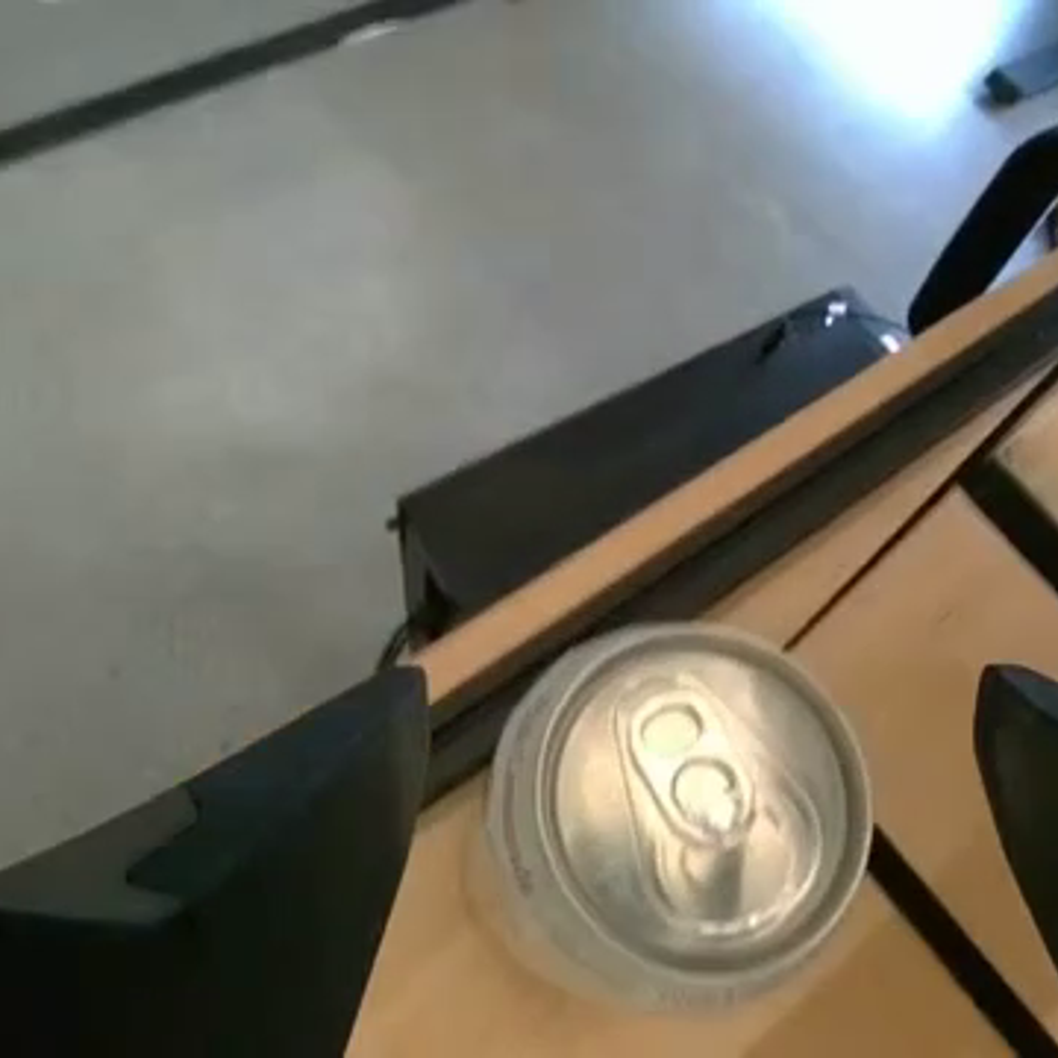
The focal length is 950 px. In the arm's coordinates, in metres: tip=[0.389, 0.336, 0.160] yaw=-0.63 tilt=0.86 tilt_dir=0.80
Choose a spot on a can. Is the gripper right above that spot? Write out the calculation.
Can: at (680, 800)
Going straight down, the gripper lands at: (630, 789)
Offset right in the picture ≈ 0.008 m
Offset up in the picture ≈ -0.001 m
Picture right, in the arm's axes = (cos(yaw), sin(yaw)) = (cos(-0.63), sin(-0.63)) = (0.808, -0.589)
Picture up, in the arm's axes = (-sin(yaw), cos(yaw)) = (0.589, 0.808)
Move = offset right × picture right + offset up × picture up = 0.008 × (0.808, -0.589) + (-0.001) × (0.589, 0.808) = (0.006, -0.006) m
Goal = tip + move = (0.389, 0.336) + (0.006, -0.006) = (0.395, 0.330) m
Distance to move = √(0.006² + (-0.006)²) = 0.008 m
Lined up (within 0.02 m)? 0.008 < 0.02, so yes
